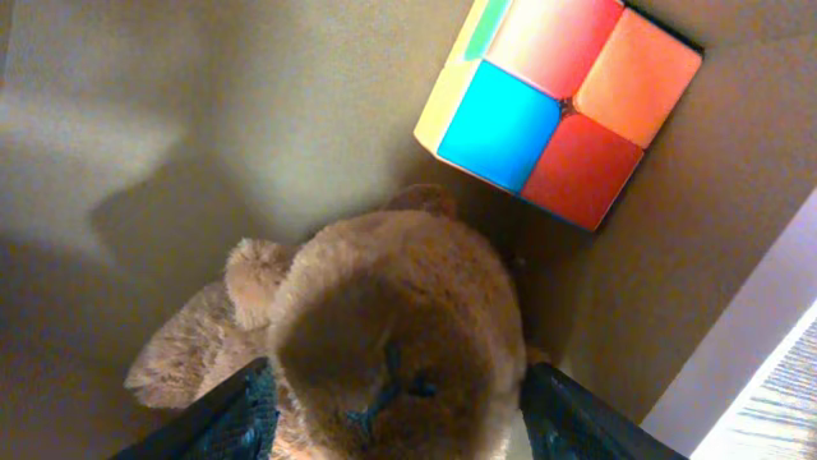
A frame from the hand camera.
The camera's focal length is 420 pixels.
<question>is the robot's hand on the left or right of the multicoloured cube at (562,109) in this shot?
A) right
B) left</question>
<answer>B) left</answer>
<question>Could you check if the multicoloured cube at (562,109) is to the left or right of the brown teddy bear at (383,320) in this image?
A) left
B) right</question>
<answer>B) right</answer>
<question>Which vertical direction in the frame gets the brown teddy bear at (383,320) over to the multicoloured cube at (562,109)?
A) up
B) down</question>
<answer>A) up</answer>
